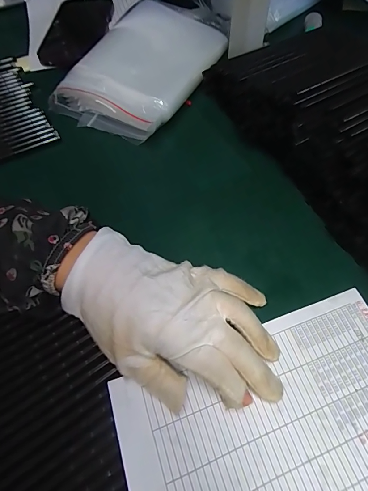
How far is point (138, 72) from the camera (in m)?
0.380
